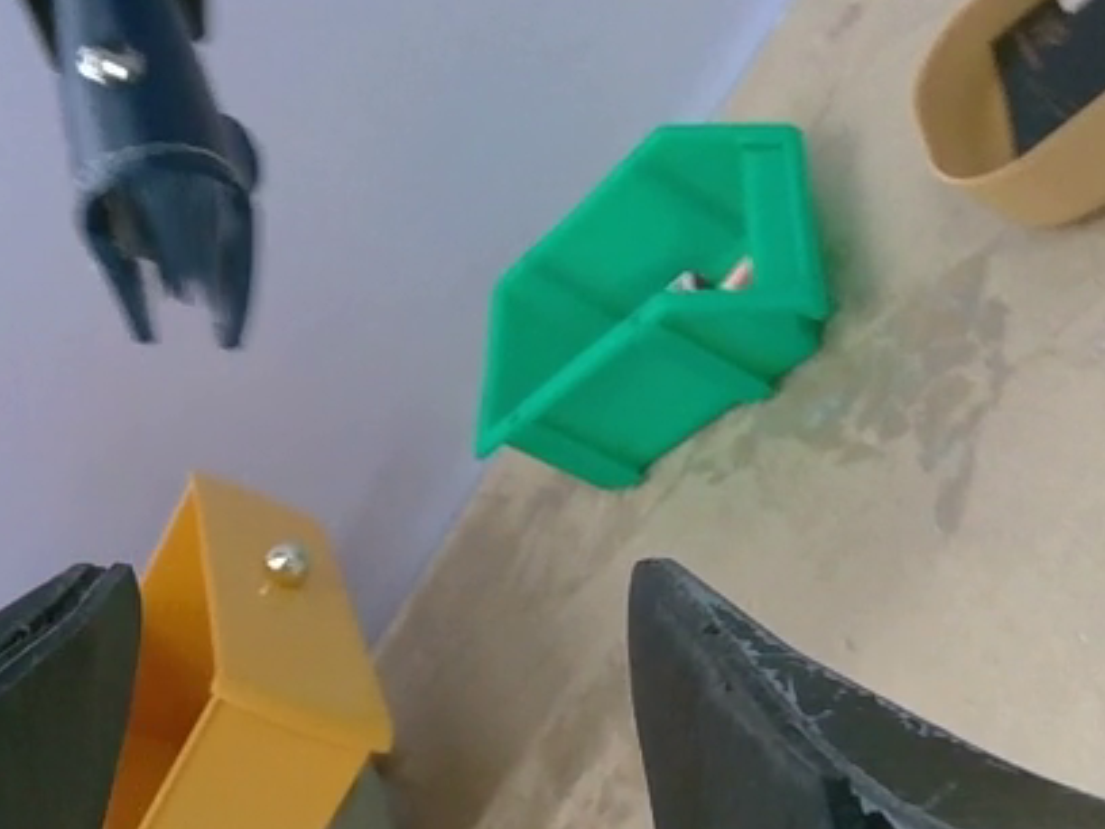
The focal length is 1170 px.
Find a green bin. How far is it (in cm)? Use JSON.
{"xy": [626, 361], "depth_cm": 51.4}
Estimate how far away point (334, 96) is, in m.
0.678
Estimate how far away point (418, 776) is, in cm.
65.1
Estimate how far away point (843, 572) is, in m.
0.437
